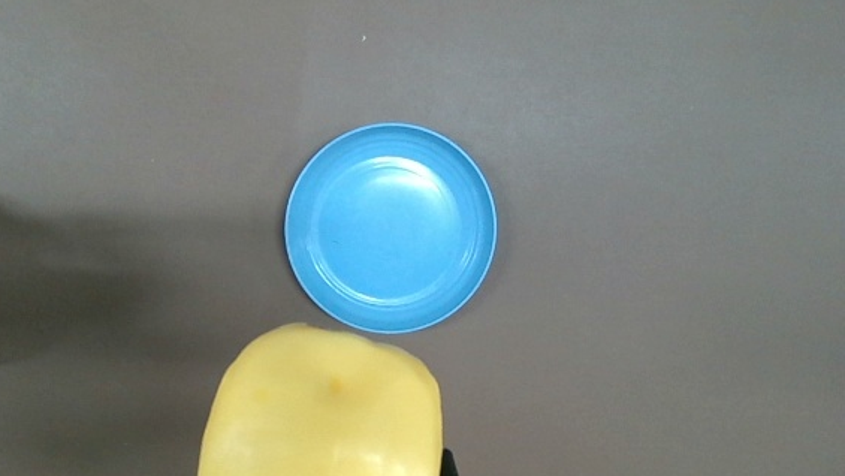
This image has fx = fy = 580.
How wide is the light-blue plate @ (391, 210), so I know how far to open the claw in inches?
=> 7.8 inches
